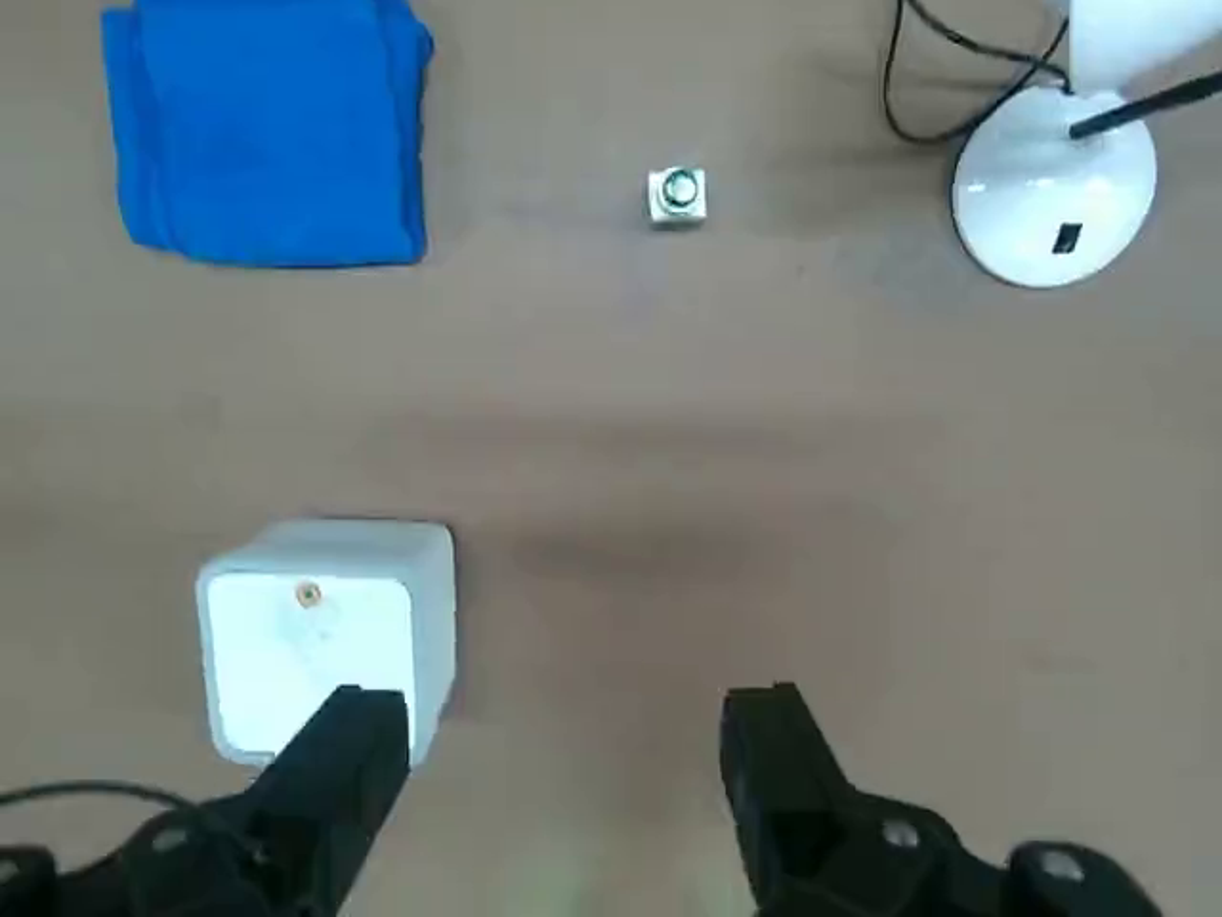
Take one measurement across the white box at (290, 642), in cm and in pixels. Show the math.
Actual size ~ 17.4 cm
Endpoints: (201, 642), (455, 642)
Apparent size = 455 - 201 = 254 px
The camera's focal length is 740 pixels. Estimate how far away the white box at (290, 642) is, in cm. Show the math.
Depth = focal length * actual size / apparent size = 740 * 17.4 / 254 = 50.7 cm
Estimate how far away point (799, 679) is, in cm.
61.7
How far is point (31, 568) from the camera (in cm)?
59.9
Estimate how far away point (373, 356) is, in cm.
55.8
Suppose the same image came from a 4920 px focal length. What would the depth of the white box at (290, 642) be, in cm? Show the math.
Depth = focal length * actual size / apparent size = 4920 * 17.4 / 254 = 337.0 cm
